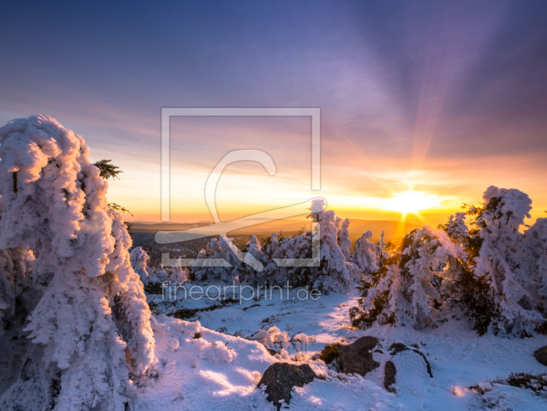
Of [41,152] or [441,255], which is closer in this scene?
[41,152]

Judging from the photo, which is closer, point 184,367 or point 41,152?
point 41,152

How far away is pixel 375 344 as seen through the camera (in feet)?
33.8

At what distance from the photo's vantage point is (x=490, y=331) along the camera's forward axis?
13.5 metres

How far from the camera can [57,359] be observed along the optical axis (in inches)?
201

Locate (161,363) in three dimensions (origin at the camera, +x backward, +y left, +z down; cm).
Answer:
(-691, 293, 409)

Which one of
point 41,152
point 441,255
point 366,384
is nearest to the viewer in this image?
point 41,152

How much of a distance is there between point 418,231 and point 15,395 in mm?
16036

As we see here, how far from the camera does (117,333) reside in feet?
19.4

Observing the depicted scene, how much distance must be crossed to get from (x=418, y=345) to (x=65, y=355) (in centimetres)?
1365

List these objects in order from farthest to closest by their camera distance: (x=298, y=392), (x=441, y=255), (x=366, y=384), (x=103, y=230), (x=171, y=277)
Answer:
(x=171, y=277)
(x=441, y=255)
(x=366, y=384)
(x=298, y=392)
(x=103, y=230)

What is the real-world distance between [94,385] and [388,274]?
14.4 metres

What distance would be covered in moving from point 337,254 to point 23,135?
101 ft

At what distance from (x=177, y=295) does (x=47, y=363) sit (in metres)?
28.0

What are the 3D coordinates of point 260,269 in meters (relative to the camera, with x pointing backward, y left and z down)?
(-39.09, 2.15, 9.06)

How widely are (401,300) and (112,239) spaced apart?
563 inches

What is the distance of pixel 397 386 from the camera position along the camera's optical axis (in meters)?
8.69

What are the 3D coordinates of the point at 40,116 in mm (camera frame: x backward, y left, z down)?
(-4867, 4517, -1714)

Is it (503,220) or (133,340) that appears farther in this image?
(503,220)

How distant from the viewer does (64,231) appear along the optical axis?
502cm

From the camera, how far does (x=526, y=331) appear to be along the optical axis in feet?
42.7

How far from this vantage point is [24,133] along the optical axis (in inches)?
175

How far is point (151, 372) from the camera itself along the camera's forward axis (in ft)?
21.3
